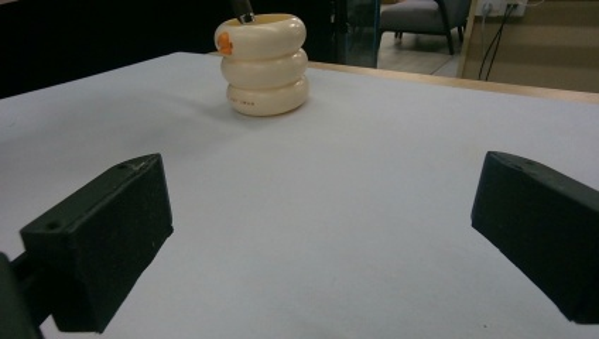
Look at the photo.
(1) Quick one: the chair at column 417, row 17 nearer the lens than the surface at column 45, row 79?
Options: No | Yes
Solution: No
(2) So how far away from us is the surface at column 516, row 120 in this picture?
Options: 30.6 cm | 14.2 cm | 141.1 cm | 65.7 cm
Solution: 30.6 cm
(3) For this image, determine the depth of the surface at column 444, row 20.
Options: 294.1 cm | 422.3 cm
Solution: 294.1 cm
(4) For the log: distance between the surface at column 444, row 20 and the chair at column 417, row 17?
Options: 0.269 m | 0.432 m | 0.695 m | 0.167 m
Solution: 0.269 m
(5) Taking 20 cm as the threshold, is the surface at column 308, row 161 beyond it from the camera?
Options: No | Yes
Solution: Yes
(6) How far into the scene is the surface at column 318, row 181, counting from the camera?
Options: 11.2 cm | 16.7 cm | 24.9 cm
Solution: 24.9 cm
